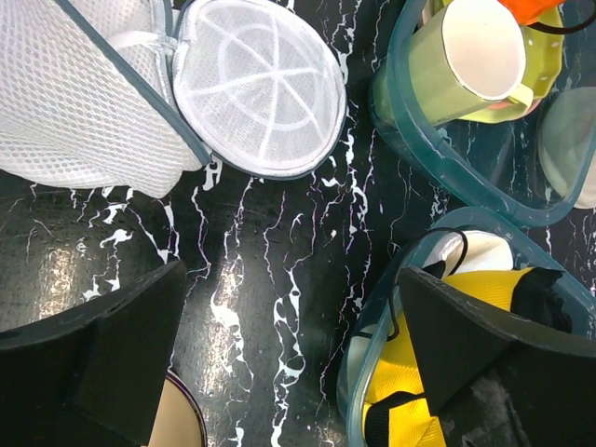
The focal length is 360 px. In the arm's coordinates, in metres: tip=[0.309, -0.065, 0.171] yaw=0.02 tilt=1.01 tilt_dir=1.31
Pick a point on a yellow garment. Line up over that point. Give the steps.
Yellow garment: pixel (413, 427)
Going straight down, the gripper lands at: (216, 264)
Error right in the picture ≈ 0.150 m
Error up in the picture ≈ -0.131 m
Picture right, in the arm's axes = (cos(yaw), sin(yaw)) = (cos(0.02), sin(0.02)) = (1.000, 0.020)
Picture up, in the arm's axes = (-sin(yaw), cos(yaw)) = (-0.020, 1.000)
Move = error right × picture right + error up × picture up = 0.150 × (1.000, 0.020) + (-0.131) × (-0.020, 1.000) = (0.153, -0.128) m
New position = tip + move = (0.309, -0.065) + (0.153, -0.128) = (0.462, -0.193) m
Length of the move = √(0.153² + (-0.128)²) = 0.199 m
Already lined up (within 0.02 m)? 0.199 ≥ 0.02, so no
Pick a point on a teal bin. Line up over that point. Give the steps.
Teal bin: pixel (487, 163)
Going straight down, the gripper lands at: (216, 264)
Error right in the picture ≈ 0.311 m
Error up in the picture ≈ 0.120 m
Picture right, in the arm's axes = (cos(yaw), sin(yaw)) = (cos(0.02), sin(0.02)) = (1.000, 0.020)
Picture up, in the arm's axes = (-sin(yaw), cos(yaw)) = (-0.020, 1.000)
Move = error right × picture right + error up × picture up = 0.311 × (1.000, 0.020) + 0.120 × (-0.020, 1.000) = (0.309, 0.126) m
New position = tip + move = (0.309, -0.065) + (0.309, 0.126) = (0.618, 0.061) m
Length of the move = √(0.309² + 0.126²) = 0.334 m
Already lined up (within 0.02 m)? 0.334 ≥ 0.02, so no
